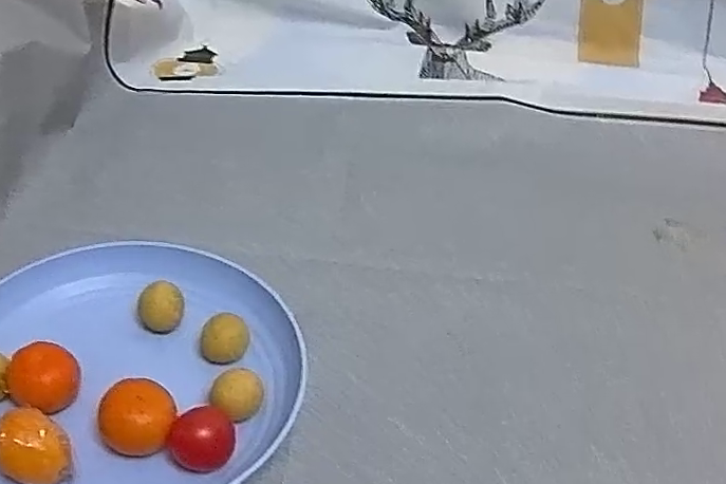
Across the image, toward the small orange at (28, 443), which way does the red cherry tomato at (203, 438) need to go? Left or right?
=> left
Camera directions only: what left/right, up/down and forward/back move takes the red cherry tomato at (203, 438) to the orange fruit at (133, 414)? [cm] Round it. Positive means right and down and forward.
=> -3, -1, 1
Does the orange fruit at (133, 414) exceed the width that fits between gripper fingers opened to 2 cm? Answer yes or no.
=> Yes
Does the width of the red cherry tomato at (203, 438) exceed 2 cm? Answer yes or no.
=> Yes
